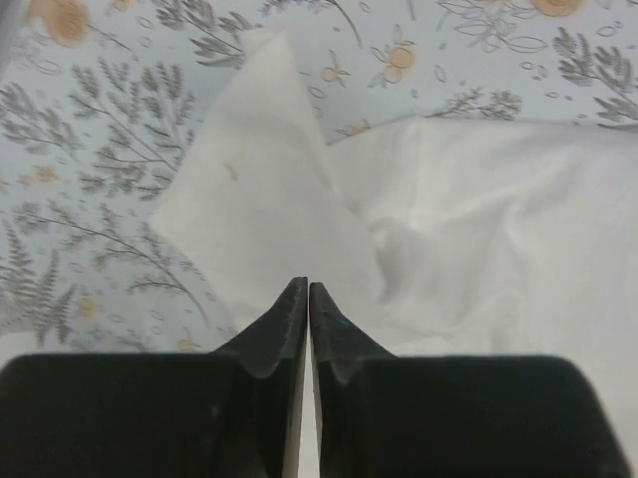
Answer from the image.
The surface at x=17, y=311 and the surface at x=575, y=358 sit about 0.384 m from each other.
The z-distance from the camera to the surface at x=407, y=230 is 0.239 m.
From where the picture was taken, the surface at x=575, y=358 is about 0.237 m away.
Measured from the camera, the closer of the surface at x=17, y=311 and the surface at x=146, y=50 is the surface at x=146, y=50.
